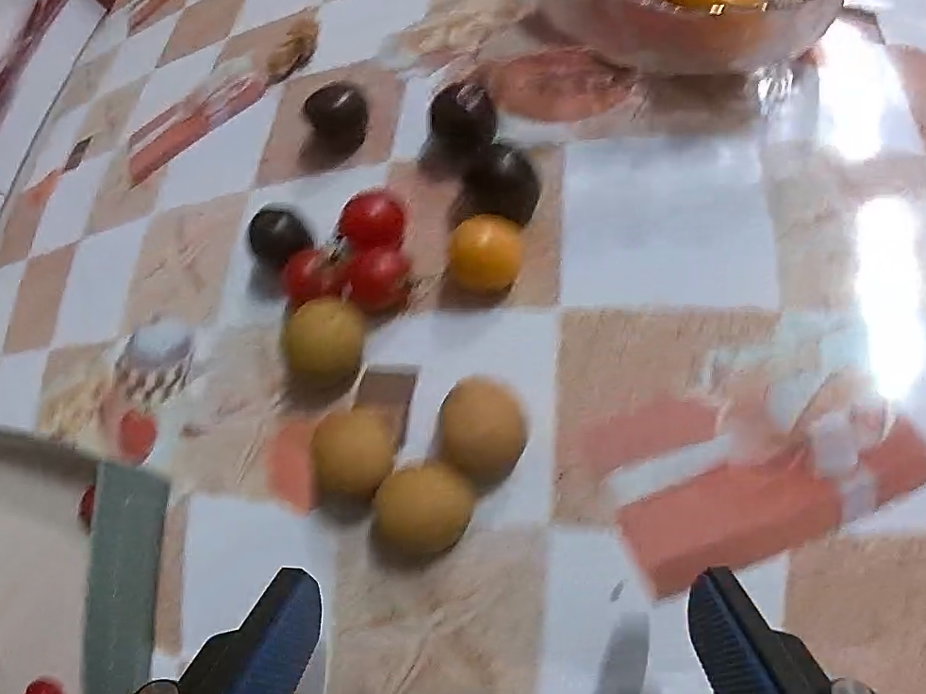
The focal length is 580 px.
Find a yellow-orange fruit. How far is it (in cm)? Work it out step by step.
Position in the image: (483, 253)
Opposite edges: (483, 293), (488, 214)
Span in pixels = √((488 - 483)² + (293 - 214)²) = 79 px
True span ≈ 2.4 cm
Distance = focal length × true span / span in pixels = 580 × 2.4 / 79 = 17.6 cm
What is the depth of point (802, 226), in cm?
15.7
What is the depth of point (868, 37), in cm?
16.3
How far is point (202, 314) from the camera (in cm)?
20.9
